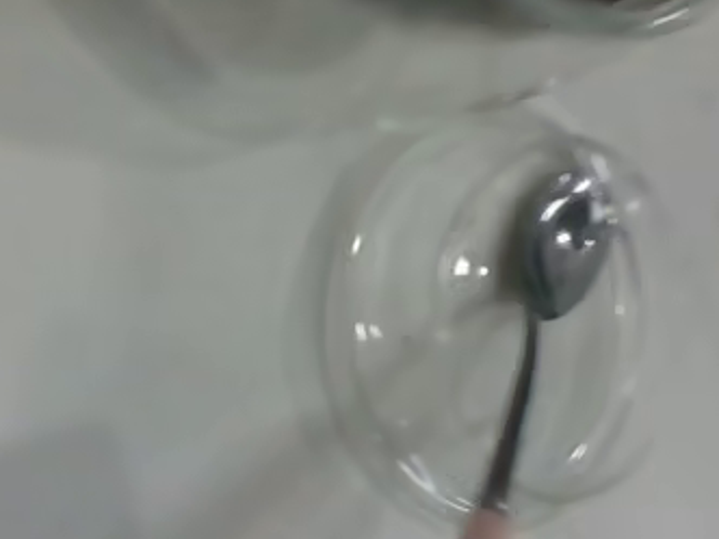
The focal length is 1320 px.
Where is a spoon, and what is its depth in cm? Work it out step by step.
Position in the image: (564, 226)
Edge pixels: (491, 509), (580, 167)
Size in pixels = sqrt((580 - 491)**2 + (509 - 167)**2) = 353 px
Actual size ~ 8.1 cm
Distance = focal length * actual size / size in pixels = 1320 * 8.1 / 353 = 30.3 cm
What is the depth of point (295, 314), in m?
0.26
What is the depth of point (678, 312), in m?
0.33
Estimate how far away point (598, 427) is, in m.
0.31
